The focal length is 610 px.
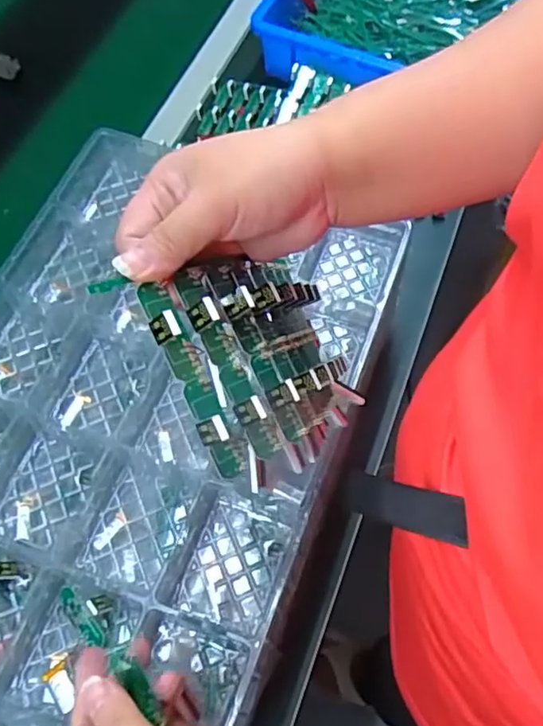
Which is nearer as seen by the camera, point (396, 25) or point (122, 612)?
point (122, 612)

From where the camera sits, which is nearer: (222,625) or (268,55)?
(222,625)

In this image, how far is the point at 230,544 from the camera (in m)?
0.44

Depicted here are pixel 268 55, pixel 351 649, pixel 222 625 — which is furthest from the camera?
pixel 351 649

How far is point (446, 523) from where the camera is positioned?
310mm

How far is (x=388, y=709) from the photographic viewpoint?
1043 mm

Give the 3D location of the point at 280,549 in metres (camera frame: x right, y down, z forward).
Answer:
(0.007, 0.135, 0.438)

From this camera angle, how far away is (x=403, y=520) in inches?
12.93

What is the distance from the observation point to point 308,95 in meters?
0.71

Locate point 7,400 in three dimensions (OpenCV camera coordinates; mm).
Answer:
(-209, 31, 493)

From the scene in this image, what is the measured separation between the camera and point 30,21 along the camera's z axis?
822 millimetres

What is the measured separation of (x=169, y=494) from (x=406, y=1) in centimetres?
72.1

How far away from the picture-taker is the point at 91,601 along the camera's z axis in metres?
0.42

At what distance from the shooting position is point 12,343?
0.52 meters

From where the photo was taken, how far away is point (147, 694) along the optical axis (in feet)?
1.07

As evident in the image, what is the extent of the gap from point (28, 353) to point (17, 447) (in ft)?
0.26

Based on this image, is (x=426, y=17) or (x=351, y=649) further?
(x=351, y=649)

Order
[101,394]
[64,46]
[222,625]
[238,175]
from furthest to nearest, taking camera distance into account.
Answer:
[64,46] > [101,394] > [222,625] > [238,175]

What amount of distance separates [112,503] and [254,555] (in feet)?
0.37

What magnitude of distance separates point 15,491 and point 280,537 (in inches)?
7.96

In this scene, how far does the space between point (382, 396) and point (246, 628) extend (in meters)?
0.30

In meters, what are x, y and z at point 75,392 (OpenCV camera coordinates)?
(-0.158, 0.024, 0.500)

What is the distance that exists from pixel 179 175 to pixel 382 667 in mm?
1024
